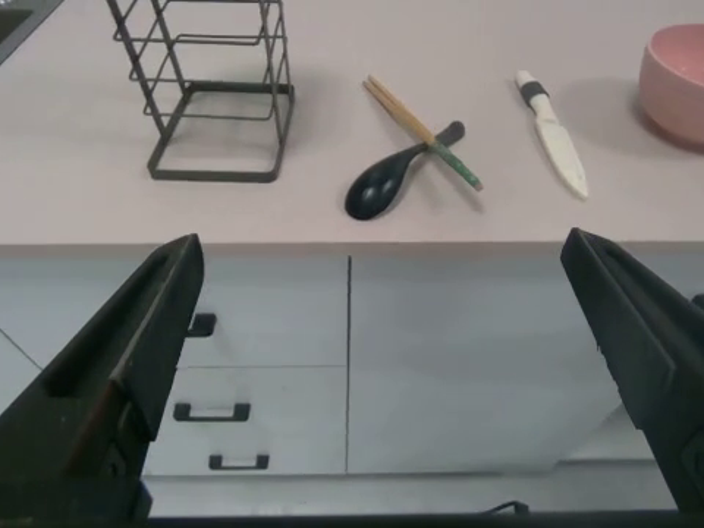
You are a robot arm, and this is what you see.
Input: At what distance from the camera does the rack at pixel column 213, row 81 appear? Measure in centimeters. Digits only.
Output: 53
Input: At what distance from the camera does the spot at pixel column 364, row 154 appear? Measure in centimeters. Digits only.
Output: 46
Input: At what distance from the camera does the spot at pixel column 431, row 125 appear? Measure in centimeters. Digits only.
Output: 50
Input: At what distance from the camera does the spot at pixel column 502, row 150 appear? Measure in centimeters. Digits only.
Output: 48
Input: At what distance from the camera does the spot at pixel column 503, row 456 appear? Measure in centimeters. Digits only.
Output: 88
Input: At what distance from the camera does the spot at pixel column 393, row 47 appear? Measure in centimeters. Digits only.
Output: 62
